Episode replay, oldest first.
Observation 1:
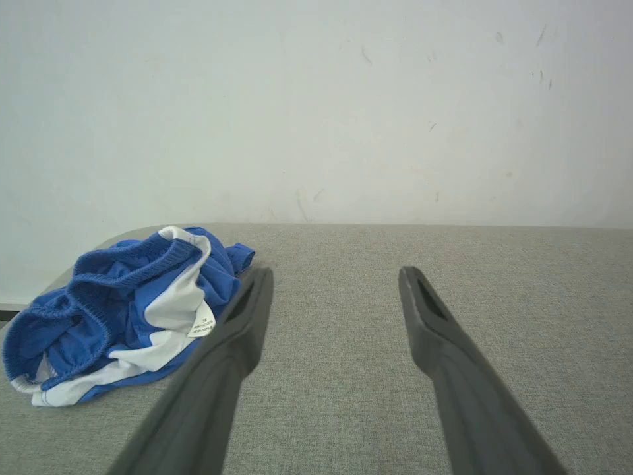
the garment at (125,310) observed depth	27.8 cm
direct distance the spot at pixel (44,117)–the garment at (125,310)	54.3 cm
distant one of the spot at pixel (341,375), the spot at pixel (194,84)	the spot at pixel (194,84)
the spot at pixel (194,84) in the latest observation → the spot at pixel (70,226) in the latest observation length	44.1 cm
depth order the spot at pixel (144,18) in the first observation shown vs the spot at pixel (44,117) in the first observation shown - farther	the spot at pixel (44,117) in the first observation shown
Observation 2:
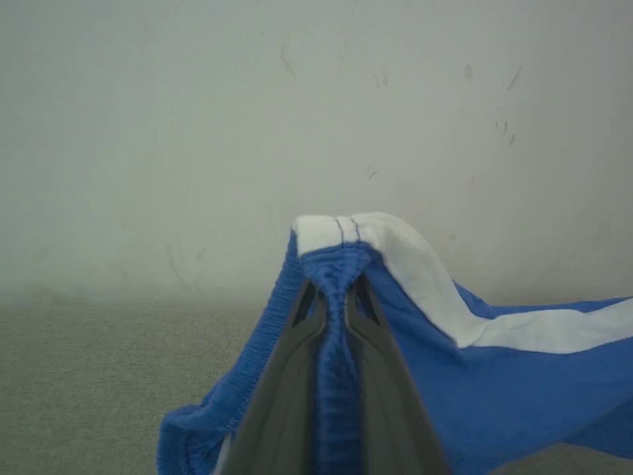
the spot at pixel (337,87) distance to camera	33.5 cm
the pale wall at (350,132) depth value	36.1 cm
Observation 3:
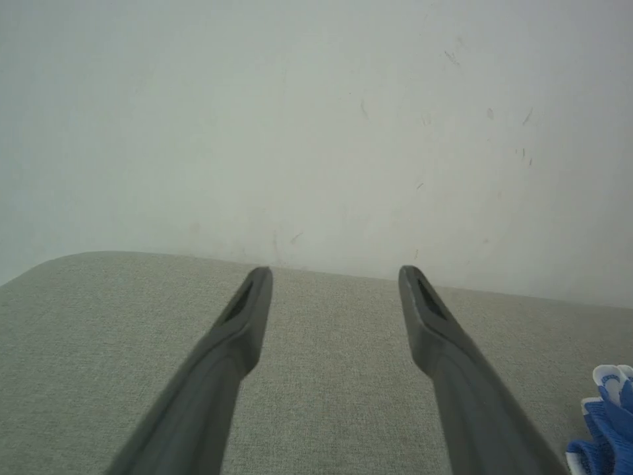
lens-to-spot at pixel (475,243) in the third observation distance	58.4 cm
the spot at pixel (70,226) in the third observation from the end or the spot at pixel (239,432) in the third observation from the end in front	the spot at pixel (239,432) in the third observation from the end
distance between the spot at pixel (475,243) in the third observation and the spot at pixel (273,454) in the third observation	50.8 cm
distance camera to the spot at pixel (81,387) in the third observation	25.6 cm
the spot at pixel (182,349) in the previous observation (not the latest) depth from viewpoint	29.0 cm
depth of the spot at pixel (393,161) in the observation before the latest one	38.5 cm
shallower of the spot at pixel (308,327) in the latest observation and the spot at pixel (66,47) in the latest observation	the spot at pixel (308,327) in the latest observation
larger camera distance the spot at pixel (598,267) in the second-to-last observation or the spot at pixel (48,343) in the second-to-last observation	the spot at pixel (598,267) in the second-to-last observation
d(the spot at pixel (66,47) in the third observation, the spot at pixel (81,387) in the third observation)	49.1 cm
